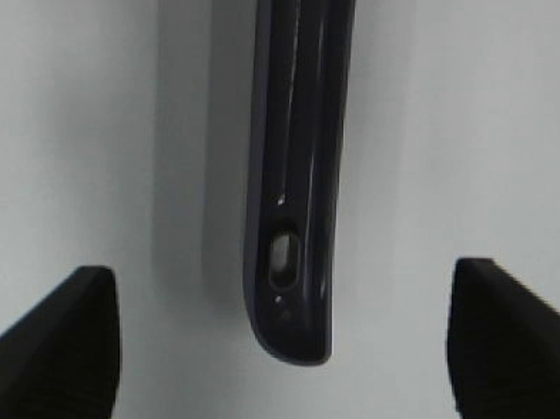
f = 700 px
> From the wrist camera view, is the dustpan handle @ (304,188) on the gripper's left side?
nope
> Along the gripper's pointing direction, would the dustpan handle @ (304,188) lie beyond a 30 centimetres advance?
nope
